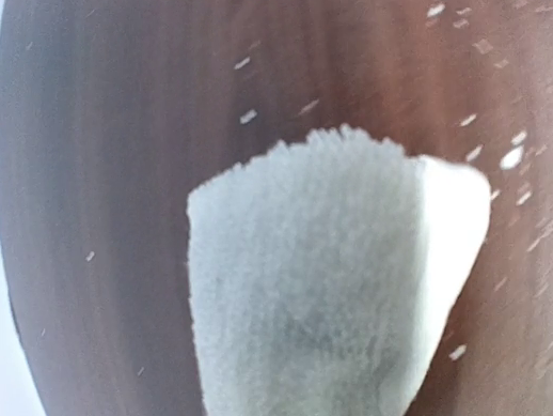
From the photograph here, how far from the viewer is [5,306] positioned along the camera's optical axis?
398 millimetres

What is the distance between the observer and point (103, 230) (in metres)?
0.200

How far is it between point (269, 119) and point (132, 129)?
3.38 inches

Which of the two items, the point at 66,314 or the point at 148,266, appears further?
the point at 66,314

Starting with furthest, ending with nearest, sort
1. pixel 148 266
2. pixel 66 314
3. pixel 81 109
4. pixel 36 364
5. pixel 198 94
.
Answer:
pixel 36 364, pixel 66 314, pixel 81 109, pixel 148 266, pixel 198 94

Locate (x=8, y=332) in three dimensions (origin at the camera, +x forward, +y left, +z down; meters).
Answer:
(0.398, 0.389, 0.169)

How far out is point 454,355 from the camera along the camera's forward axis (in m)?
0.098

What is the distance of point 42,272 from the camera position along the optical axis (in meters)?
0.277

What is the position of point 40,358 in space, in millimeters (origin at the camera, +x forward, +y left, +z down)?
(337, 283, 172)

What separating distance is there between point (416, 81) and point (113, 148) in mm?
159

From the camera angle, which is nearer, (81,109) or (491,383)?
(491,383)

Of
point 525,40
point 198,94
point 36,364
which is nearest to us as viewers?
point 525,40

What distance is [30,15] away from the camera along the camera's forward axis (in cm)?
27.1

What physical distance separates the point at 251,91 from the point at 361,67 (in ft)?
0.143

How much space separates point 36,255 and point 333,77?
0.304 meters

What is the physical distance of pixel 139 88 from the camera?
0.553 ft

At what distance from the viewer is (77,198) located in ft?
0.711

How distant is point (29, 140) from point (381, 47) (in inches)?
11.95

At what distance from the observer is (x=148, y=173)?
0.554 ft

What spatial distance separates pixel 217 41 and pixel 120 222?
0.111 meters

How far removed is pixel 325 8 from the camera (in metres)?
0.111

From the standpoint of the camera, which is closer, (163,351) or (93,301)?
(163,351)

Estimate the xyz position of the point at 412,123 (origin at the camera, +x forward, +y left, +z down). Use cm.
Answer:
(10.0, -4.0, -2.5)
